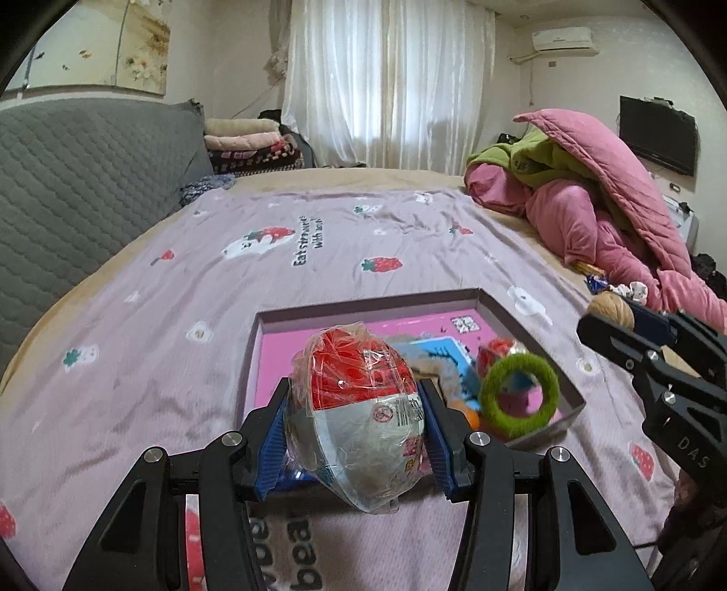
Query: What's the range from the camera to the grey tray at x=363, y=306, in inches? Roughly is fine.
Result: 14 in
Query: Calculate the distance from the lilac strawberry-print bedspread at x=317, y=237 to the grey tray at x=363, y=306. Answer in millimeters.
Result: 283 mm
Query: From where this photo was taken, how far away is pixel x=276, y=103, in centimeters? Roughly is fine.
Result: 200 cm
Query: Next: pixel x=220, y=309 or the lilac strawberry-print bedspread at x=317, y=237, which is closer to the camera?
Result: pixel x=220, y=309
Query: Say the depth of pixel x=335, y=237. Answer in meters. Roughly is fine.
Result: 0.57 m
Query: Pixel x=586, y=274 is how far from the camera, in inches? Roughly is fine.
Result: 19 in
